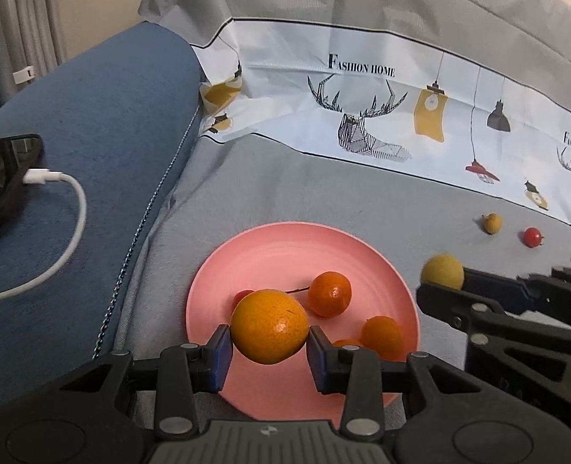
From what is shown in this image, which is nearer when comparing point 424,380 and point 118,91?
point 424,380

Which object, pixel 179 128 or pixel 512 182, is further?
pixel 512 182

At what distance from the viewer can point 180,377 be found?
0.252ft

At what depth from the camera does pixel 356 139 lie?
1.635 ft

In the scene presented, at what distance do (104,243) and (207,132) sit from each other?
0.991 feet

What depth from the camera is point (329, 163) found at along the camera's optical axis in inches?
17.57

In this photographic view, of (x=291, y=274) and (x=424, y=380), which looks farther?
(x=291, y=274)

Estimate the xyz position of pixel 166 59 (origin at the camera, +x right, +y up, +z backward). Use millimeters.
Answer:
(-152, 229, -354)

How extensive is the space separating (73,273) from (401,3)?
614 millimetres

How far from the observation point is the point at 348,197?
40.3 cm

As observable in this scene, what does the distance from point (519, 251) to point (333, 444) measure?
0.47 metres

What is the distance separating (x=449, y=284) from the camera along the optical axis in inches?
6.43

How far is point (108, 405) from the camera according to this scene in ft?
0.19

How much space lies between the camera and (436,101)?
52.9 centimetres

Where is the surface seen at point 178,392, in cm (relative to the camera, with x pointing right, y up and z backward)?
(-2.7, -4.0, -7.0)

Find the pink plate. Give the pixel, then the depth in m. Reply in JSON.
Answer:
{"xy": [280, 247], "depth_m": 0.314}

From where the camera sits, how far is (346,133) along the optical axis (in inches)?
19.69

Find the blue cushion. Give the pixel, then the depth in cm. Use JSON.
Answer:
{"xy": [86, 140], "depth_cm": 20.5}

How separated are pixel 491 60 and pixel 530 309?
0.59 metres

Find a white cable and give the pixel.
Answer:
[82, 218]
